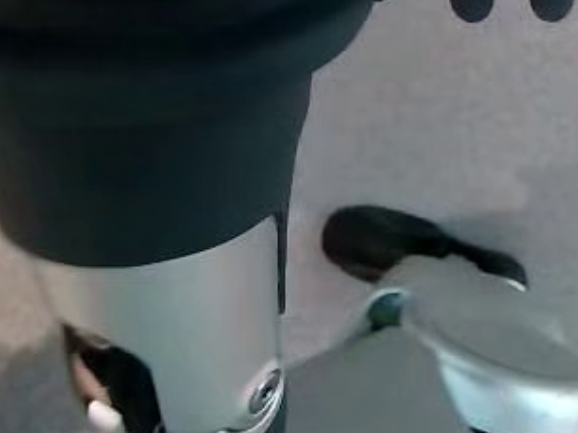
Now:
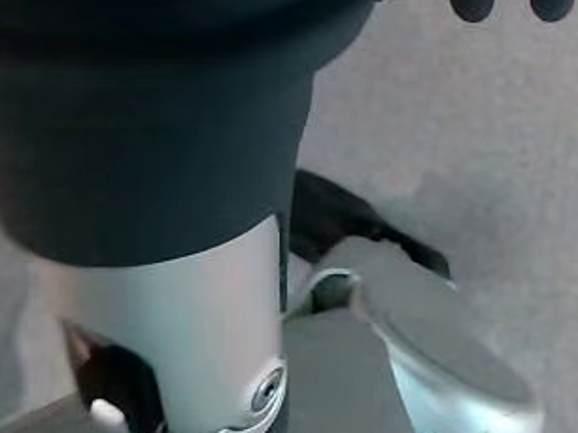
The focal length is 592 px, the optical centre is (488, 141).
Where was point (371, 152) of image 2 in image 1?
[418, 177]
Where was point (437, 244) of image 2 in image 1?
[505, 245]
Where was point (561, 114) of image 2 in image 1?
out of view
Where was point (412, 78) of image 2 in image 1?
[435, 96]
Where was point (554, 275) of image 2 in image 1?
out of view
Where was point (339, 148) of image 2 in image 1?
[387, 182]
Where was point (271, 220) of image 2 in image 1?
on the gripper
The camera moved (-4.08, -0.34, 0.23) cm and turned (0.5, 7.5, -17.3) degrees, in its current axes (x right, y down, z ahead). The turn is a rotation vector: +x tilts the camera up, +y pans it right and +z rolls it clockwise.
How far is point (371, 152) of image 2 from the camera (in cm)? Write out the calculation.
Same point in image 1: (418, 177)
Lens distortion: small
Without the rotation = (418, 177) rotated by (-0.5, -7.5, 17.3) degrees = (330, 148)
Disparity in x = 330 - 371 = -41 px
Pixels from centre = 330 - 488 = -158 px
Depth = (focal length · move right - pixels from centre · move ahead) / disparity = (592 · (-4.08) - (-158) · 0.23) / (-41) = (-2415.36 - (-36.34)) / (-41) = -2379.02 / (-41) = 58.0 cm
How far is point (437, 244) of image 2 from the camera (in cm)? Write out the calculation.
Same point in image 1: (505, 245)
Lens distortion: small
Without the rotation = (505, 245) rotated by (-0.5, -7.5, 17.3) degrees = (396, 240)
Disparity in x = 396 - 437 = -41 px
Pixels from centre = 396 - 488 = -92 px
Depth = (focal length · move right - pixels from centre · move ahead) / disparity = (592 · (-4.08) - (-92) · 0.23) / (-41) = (-2415.36 - (-21.16)) / (-41) = -2394.2 / (-41) = 58.4 cm
